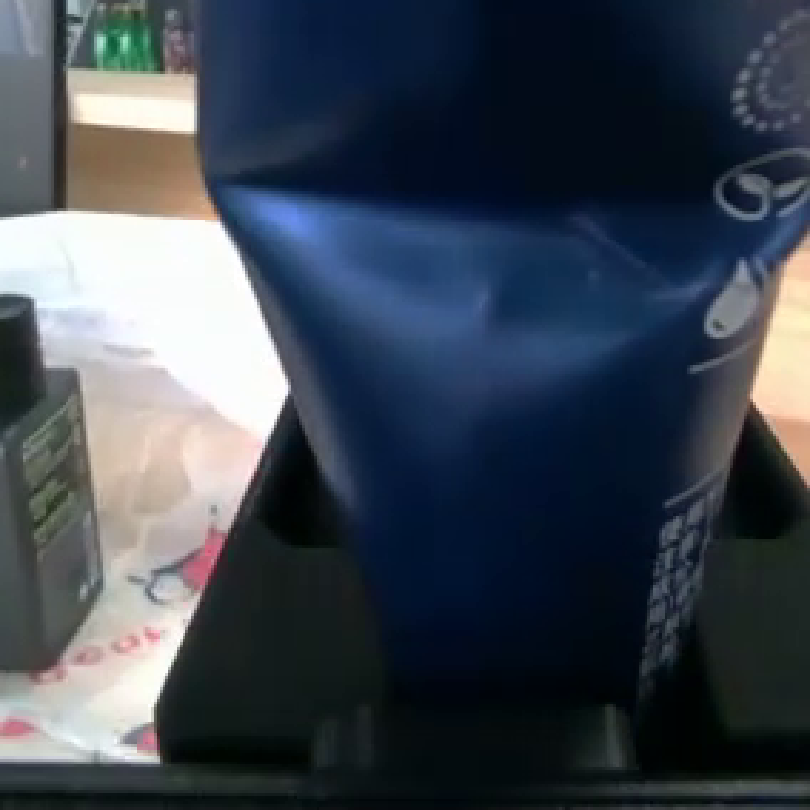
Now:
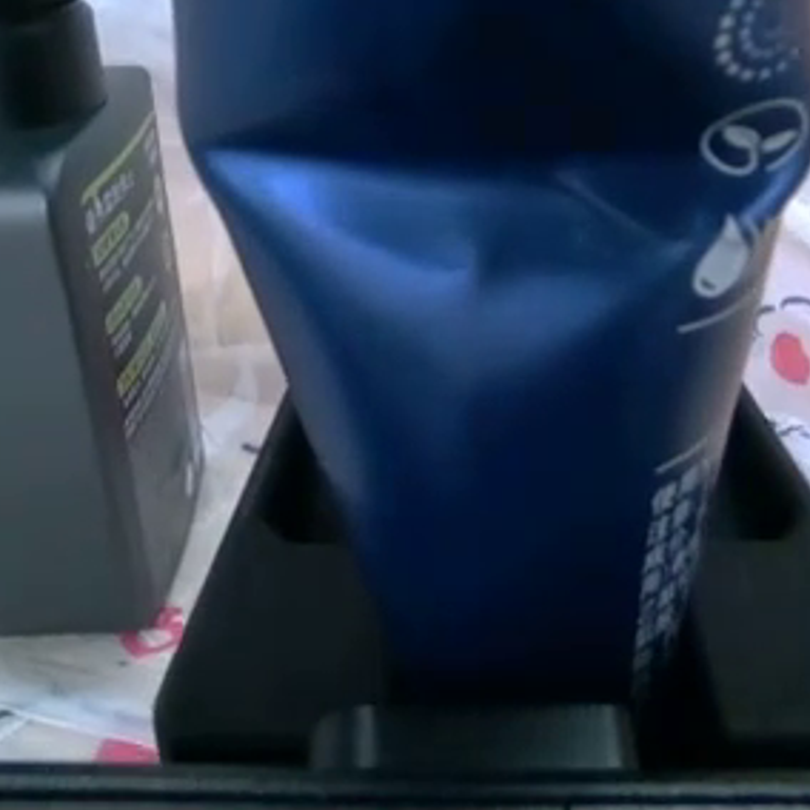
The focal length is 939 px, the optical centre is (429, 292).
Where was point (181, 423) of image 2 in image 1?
[80, 558]
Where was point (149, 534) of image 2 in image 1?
[49, 620]
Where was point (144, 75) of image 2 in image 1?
[73, 375]
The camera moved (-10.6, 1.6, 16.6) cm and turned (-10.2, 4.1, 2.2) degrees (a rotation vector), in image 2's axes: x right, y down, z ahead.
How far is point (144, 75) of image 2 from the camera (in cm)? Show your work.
Match in image 1: (73, 375)
Lens distortion: small
Without the rotation = (73, 375) rotated by (10.2, -4.1, -2.2) degrees = (-5, 223)
Shift in x = -5 - 144 = -149 px
Pixels from centre = -5 - 429 = -434 px
Depth = (focal length * move right - pixels from centre * move ahead) / shift = (939 * (-10.6) - (-434) * 16.6) / (-149) = (-9953.4 - (-7204.4)) / (-149) = -2749 / (-149) = 18.4 cm
